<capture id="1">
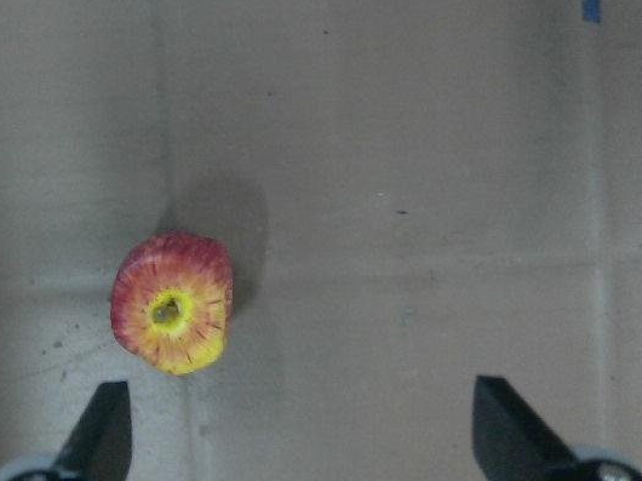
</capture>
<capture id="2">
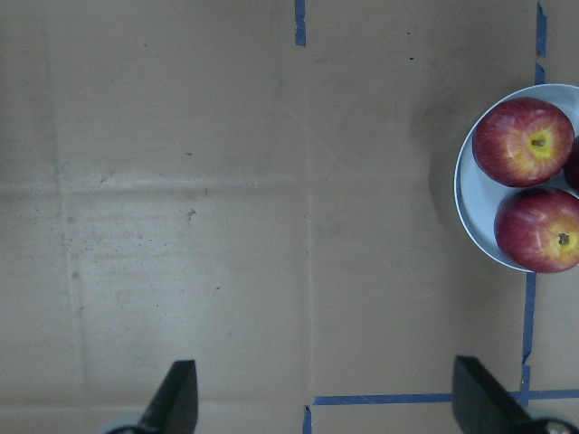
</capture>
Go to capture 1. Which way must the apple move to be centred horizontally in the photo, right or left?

Right.

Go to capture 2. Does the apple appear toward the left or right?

Right.

